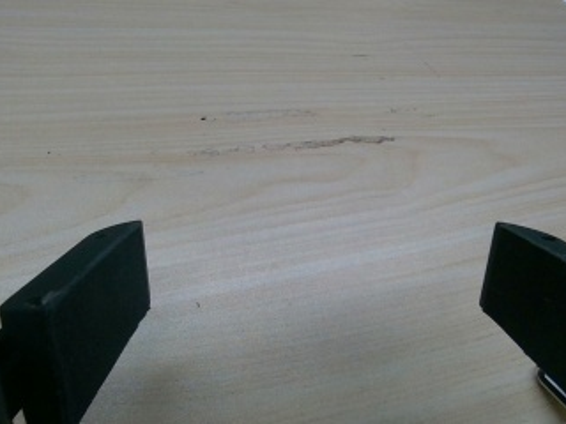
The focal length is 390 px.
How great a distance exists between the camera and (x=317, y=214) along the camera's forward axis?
155 mm

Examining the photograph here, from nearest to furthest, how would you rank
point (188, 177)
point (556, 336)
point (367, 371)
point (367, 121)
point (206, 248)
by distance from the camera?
point (556, 336) → point (367, 371) → point (206, 248) → point (188, 177) → point (367, 121)

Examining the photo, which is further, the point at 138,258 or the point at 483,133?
the point at 483,133

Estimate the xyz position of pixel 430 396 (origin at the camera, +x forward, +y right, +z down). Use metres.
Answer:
(0.115, 0.044, 0.055)

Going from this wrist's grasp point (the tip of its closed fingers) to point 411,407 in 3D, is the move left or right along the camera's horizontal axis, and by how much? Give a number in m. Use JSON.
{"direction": "right", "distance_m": 0.029}

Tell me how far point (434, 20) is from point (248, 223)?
0.255 metres

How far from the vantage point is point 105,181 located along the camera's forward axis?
0.497 feet

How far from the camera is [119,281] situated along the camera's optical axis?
0.076 meters

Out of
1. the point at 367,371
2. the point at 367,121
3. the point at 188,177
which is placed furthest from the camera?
the point at 367,121

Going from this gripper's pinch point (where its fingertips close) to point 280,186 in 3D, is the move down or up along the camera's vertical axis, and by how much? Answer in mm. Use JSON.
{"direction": "up", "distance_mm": 18}

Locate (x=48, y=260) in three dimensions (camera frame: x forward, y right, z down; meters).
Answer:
(0.126, -0.077, 0.016)

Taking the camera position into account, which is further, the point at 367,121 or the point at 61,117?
the point at 367,121

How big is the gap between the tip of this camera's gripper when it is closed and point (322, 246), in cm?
3.3

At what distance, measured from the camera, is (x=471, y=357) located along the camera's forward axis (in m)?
0.125

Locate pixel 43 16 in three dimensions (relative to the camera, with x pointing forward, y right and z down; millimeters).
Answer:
(225, -142, -116)

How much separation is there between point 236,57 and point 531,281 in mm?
198

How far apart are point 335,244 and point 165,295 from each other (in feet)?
0.210

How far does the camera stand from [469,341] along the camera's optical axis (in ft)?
0.421

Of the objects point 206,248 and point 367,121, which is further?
point 367,121

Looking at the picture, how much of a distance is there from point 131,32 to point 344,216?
6.80 inches

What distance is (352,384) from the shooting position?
11.4 cm

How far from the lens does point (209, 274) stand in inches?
5.17

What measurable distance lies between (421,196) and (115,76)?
0.163 metres

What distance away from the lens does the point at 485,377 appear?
0.121 m

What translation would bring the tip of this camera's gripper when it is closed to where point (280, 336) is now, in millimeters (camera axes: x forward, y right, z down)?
(7, -10, 32)

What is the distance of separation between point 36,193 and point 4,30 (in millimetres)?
130

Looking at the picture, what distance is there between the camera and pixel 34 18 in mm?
222
